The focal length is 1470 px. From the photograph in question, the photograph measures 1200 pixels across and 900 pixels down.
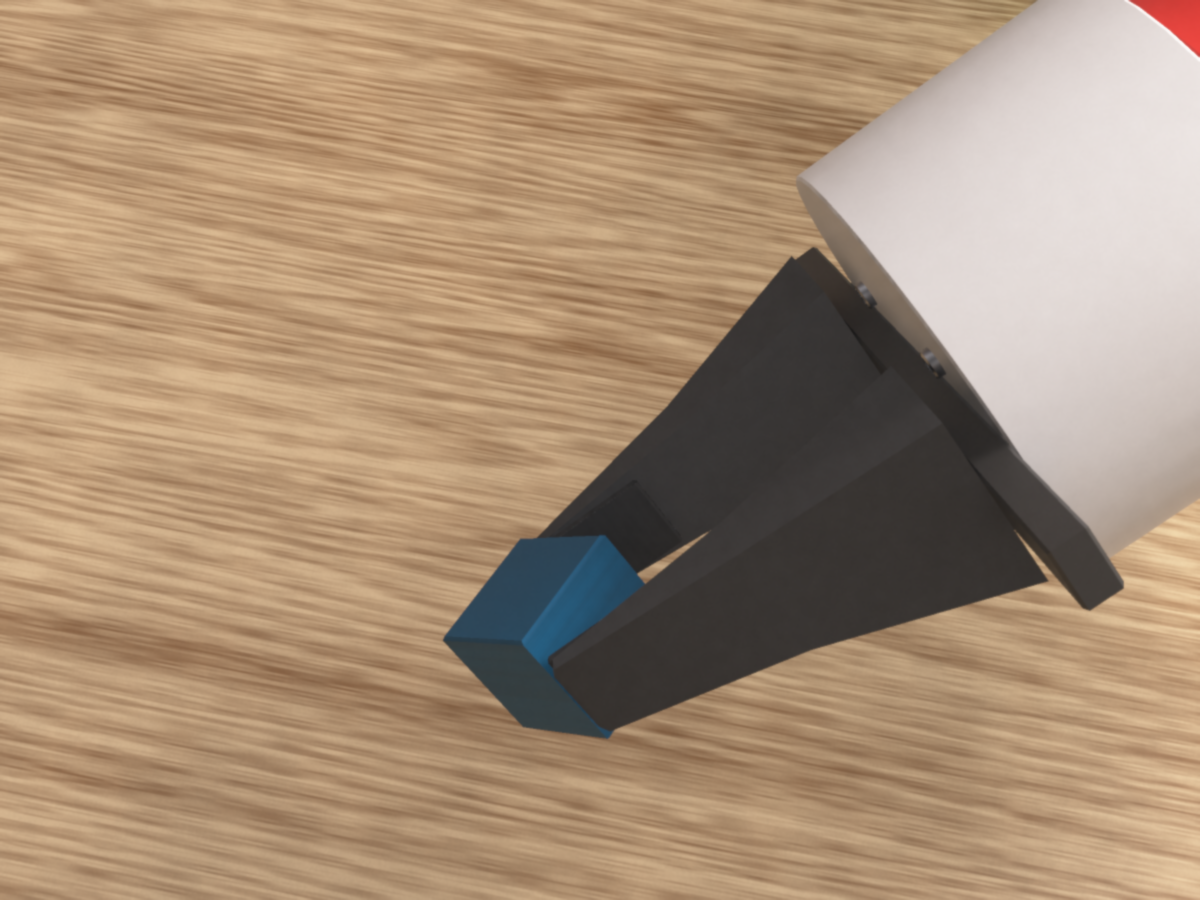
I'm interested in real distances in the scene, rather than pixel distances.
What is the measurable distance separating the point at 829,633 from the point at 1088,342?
0.06 metres

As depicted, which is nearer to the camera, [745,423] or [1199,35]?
[1199,35]

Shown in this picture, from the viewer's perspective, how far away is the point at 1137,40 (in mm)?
201

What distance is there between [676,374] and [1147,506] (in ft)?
0.99

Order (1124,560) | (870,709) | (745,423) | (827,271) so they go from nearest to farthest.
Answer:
(745,423), (827,271), (870,709), (1124,560)

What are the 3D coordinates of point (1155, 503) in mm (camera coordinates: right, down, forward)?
(80, 8, 213)

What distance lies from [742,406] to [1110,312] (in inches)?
2.93

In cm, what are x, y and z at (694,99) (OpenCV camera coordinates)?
(3.7, -13.7, 57.7)

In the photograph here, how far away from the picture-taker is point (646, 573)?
0.47 m

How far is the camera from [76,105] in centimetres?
56.4

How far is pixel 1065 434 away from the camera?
0.658 feet

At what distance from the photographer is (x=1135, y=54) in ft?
0.66

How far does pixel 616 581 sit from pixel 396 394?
0.896 ft

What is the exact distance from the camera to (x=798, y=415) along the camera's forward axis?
0.846ft

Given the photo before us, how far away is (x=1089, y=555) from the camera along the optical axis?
0.589 feet

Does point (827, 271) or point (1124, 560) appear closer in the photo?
point (827, 271)

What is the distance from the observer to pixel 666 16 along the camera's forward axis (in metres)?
0.60
